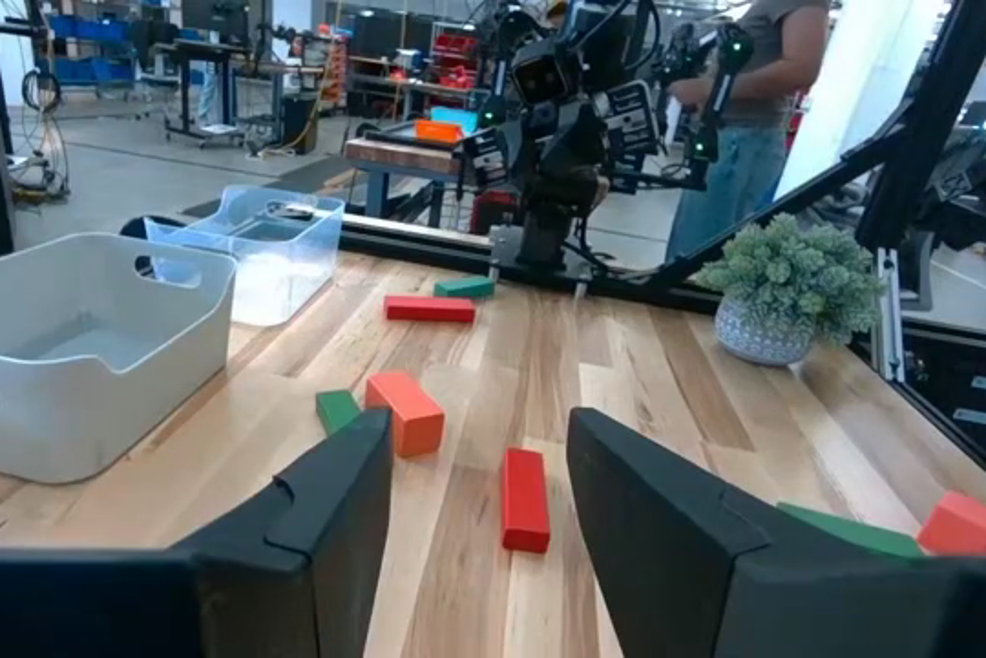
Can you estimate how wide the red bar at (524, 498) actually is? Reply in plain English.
Close to 0.028m.
